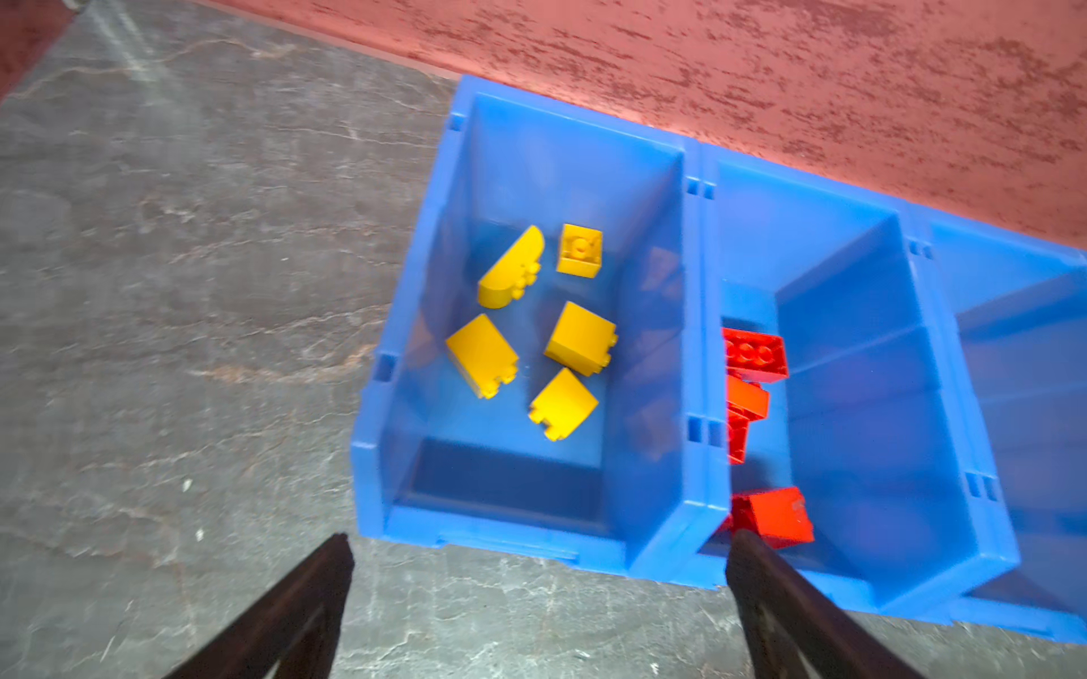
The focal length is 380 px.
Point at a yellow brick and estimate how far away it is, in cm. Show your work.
Pixel: (564, 404)
Edge pixels: (543, 424), (582, 385)
Size in the image = sqrt((582 - 543)^2 + (424 - 385)^2) = 55 px
Physical size ≈ 3.7 cm
Distance from the camera = focal length * physical size / size in the image = 380 * 3.7 / 55 = 25.6 cm
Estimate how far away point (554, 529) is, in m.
0.207
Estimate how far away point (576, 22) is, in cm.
34.4
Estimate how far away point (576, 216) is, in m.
0.303
